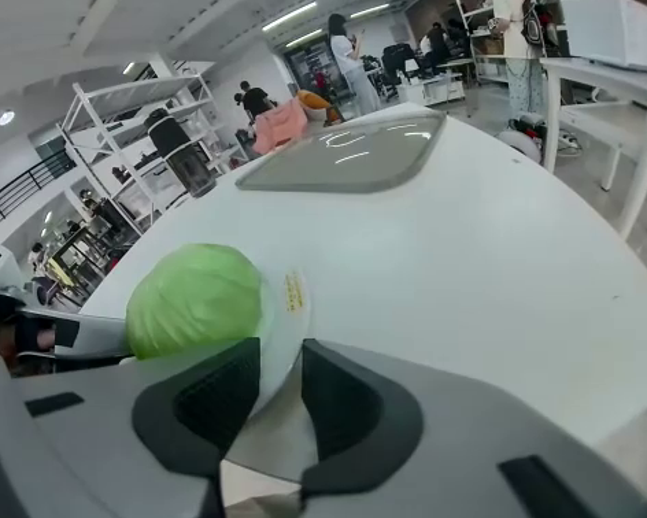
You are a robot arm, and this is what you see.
what is distance of the spot at (232, 184) to the camera
(in centimetres) Don't use digits.
Answer:
Forty-four centimetres.
Which one's further back, the spot at (433, 106) or the spot at (143, 354)?
Answer:
The spot at (433, 106).
What's the length of the vector from the spot at (381, 129) to the spot at (247, 55)? (in centimetres) Don't use digits.
Answer:
Six hundred forty-four centimetres.
